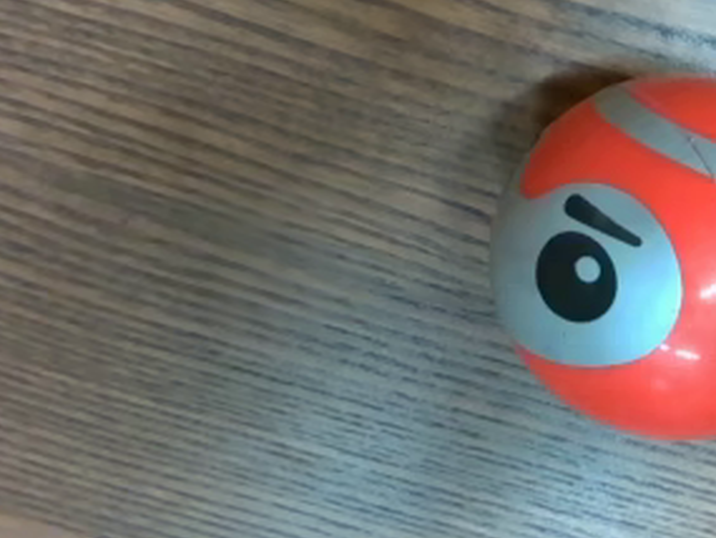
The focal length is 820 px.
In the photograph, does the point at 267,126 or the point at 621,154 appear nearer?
the point at 621,154

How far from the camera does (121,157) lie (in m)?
0.176

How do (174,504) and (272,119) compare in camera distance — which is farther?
(174,504)

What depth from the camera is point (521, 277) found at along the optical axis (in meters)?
0.117

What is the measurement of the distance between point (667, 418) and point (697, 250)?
1.05 inches

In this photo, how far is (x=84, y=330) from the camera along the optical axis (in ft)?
0.629

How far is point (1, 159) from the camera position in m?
0.182

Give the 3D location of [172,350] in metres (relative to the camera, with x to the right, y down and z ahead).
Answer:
(-0.039, 0.018, 0.189)

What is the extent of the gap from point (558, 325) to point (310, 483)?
0.325 feet

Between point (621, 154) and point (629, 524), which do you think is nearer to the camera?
point (621, 154)

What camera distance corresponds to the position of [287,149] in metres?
0.167

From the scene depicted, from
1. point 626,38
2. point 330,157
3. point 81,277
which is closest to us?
point 626,38

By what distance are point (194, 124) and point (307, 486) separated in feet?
0.276

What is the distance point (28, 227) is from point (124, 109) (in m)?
0.034

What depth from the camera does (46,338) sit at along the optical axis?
0.638 ft

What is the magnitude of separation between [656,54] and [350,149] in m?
0.061

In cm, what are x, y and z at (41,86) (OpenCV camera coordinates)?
(-5.9, -3.5, 17.5)

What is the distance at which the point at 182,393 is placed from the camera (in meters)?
0.192

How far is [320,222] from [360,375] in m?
0.035

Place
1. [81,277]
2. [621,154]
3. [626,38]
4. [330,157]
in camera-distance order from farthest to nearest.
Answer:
[81,277] > [330,157] > [626,38] > [621,154]

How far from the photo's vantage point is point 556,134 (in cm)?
12.0

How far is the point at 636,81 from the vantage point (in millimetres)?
119

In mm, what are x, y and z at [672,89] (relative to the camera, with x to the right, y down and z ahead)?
(46, -26, 113)
